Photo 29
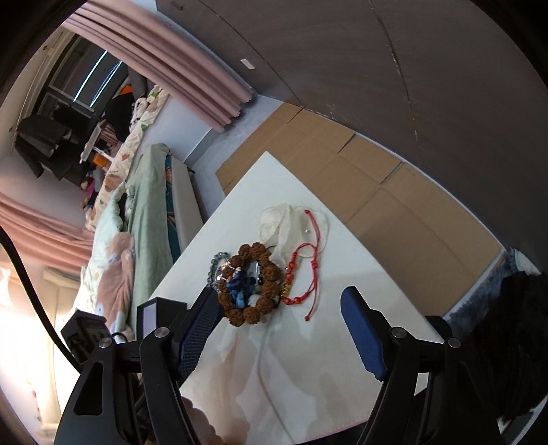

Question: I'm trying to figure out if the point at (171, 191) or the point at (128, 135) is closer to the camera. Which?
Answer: the point at (171, 191)

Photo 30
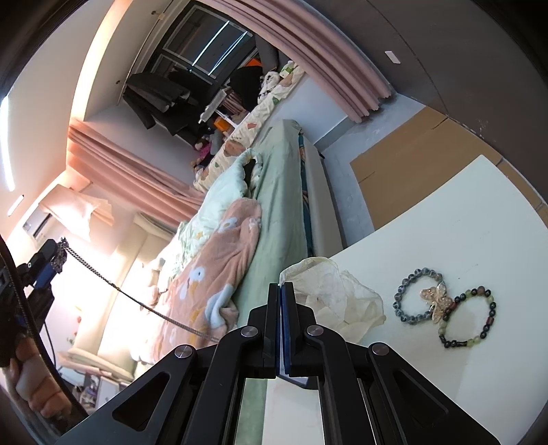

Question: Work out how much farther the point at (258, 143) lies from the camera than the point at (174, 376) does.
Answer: 55.6 in

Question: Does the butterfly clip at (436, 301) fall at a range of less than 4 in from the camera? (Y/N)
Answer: N

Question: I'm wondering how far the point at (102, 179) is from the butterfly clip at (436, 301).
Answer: 105.3 in

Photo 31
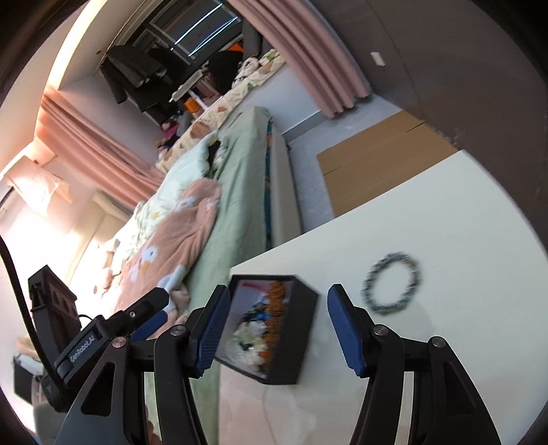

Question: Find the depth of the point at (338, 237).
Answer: 10.7 in

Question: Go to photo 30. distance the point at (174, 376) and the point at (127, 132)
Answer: 102.4 in

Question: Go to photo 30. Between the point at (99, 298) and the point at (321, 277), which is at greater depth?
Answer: the point at (99, 298)

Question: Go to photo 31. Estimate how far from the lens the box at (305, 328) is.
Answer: 8.3 in

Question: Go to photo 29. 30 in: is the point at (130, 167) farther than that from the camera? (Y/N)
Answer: Y

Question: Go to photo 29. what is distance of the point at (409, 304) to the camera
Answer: 5.4 in

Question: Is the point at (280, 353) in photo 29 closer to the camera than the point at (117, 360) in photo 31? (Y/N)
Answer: N

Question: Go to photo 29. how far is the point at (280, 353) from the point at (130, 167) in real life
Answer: 70.6 in

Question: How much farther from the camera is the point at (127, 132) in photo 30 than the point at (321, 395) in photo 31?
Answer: 60.1 in

